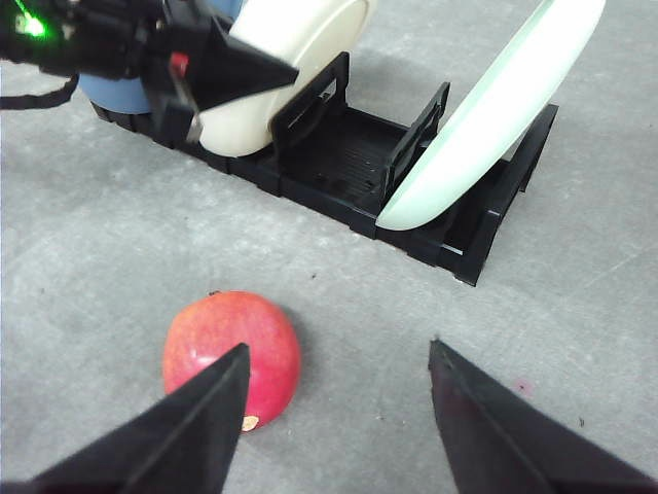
Question: Say the depth of pixel 192,36. Use mm.
Answer: 256 mm

Question: What's the distance to pixel 610,129 from the camera position? Use mm.
Answer: 429 mm

Question: Say the depth of pixel 564,230. Use mm.
Answer: 364 mm

